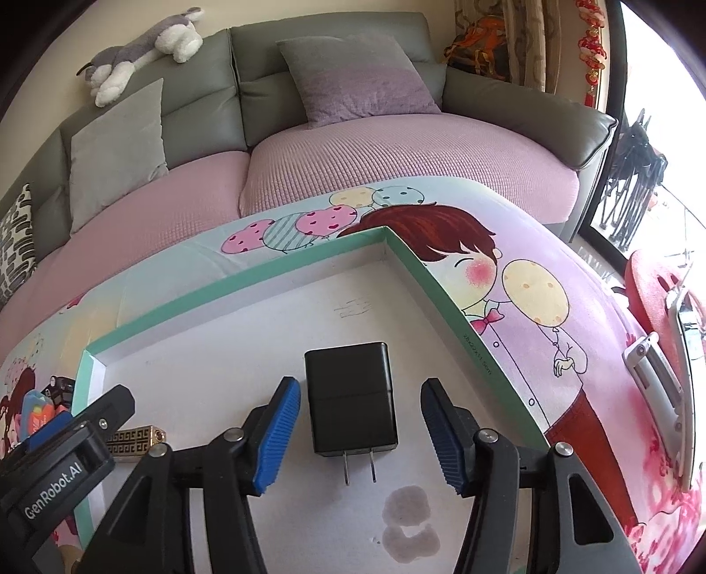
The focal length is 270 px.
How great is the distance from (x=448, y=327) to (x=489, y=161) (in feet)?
1.433

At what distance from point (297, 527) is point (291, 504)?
0.014 metres

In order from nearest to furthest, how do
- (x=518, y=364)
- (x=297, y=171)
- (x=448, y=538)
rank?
(x=448, y=538) < (x=518, y=364) < (x=297, y=171)

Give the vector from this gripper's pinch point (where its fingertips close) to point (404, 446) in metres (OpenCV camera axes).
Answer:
(0.024, 0.034, 0.001)

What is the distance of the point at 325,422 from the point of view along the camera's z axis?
11.4cm

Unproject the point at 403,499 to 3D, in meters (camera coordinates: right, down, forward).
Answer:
(0.023, 0.094, 0.112)

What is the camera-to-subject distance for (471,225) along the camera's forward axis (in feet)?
0.775

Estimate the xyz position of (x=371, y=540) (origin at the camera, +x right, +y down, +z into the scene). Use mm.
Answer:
(7, 113, 99)

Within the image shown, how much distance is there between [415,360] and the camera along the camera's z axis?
0.160 m

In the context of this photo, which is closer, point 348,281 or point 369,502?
point 369,502

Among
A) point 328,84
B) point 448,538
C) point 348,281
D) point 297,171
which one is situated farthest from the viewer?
point 328,84

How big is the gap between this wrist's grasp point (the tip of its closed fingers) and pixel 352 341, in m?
0.047

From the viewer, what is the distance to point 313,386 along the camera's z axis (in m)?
0.124

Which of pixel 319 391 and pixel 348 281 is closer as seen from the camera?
pixel 319 391

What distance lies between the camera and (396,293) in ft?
0.636

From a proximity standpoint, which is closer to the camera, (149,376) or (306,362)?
(306,362)

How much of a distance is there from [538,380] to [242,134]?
3.124ft

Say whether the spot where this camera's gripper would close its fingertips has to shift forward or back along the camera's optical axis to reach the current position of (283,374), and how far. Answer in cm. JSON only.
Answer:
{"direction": "forward", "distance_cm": 3.2}

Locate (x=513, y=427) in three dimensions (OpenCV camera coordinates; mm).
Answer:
(81, 60, 116)

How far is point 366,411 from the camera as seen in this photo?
11.6cm

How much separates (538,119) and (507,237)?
648mm

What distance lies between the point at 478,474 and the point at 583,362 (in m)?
0.140

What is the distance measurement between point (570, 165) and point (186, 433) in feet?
2.848

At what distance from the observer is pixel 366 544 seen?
9.8 centimetres

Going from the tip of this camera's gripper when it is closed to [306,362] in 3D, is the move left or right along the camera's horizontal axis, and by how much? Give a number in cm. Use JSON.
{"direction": "left", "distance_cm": 2.7}

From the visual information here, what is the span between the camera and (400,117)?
23.38 inches

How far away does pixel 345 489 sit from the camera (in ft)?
0.385
